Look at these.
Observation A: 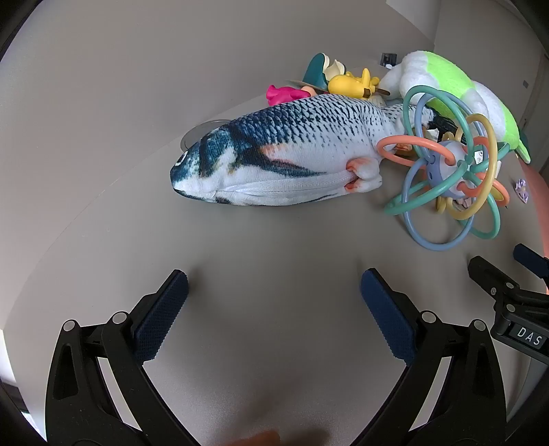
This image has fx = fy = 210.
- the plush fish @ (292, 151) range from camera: 10.8 centimeters
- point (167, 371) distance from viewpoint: 7.9 centimeters
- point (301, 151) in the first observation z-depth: 10.9 centimeters
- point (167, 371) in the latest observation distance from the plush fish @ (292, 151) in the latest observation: 13.4 centimeters
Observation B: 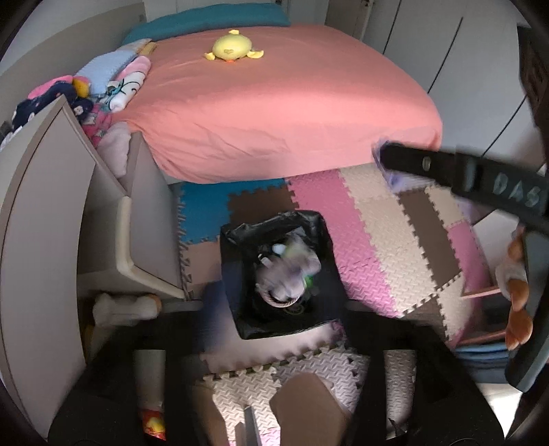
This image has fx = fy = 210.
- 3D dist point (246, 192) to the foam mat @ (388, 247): 68.3 centimeters
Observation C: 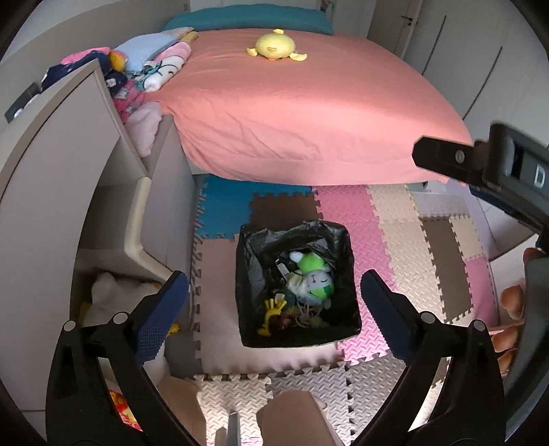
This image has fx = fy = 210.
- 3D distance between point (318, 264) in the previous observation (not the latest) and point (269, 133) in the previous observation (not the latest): 48.7 centimeters
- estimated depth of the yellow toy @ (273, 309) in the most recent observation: 61.3 centimeters
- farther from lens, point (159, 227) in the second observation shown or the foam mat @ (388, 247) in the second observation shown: the foam mat @ (388, 247) in the second observation shown
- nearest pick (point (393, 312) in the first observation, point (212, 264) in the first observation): point (393, 312) in the first observation
